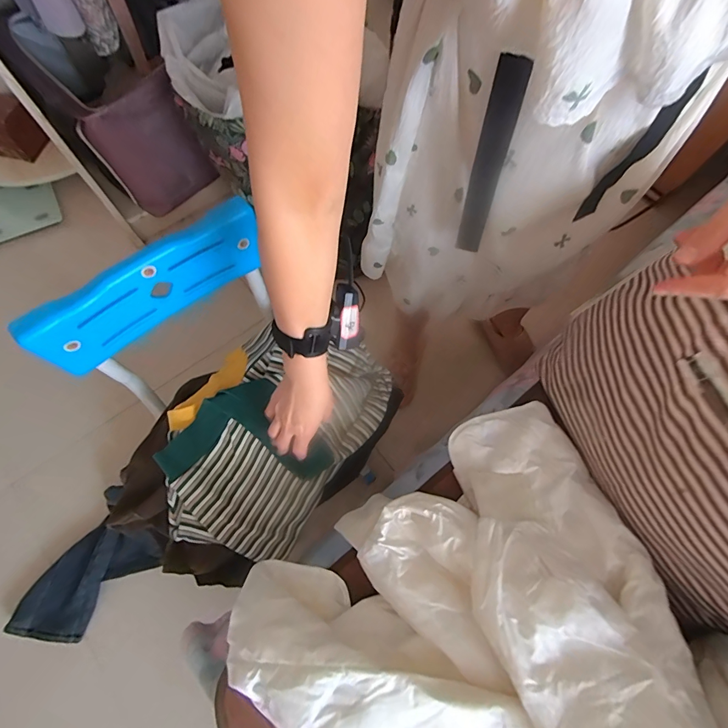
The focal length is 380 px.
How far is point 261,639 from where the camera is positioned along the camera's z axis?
39.8cm

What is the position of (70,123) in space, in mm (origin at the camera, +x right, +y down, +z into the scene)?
(-882, -723, 1152)

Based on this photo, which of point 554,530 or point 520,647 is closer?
point 520,647

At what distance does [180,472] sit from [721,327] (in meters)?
0.646

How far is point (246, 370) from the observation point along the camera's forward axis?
2.032 ft

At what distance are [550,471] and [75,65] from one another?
164.5 cm

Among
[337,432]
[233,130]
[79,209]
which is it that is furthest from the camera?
[79,209]

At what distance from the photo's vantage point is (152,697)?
2.979 feet

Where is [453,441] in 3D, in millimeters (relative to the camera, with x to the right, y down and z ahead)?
(133, 115, 568)

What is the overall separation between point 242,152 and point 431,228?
16.30 inches

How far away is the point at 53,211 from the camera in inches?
50.40

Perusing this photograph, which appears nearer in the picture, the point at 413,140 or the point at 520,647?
the point at 520,647

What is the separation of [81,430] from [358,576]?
96.1 centimetres

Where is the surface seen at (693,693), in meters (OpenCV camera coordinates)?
(0.340, 0.340, 0.396)

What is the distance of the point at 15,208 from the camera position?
126.7 cm

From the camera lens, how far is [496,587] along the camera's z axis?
416 mm

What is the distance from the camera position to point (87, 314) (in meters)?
0.478

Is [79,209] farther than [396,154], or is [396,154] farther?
[79,209]

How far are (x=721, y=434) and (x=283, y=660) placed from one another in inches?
18.39

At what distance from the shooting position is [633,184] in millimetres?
484

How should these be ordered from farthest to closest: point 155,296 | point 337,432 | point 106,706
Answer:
point 106,706 > point 337,432 > point 155,296

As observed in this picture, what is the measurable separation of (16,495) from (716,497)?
1417 mm

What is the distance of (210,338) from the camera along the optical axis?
112.3 centimetres
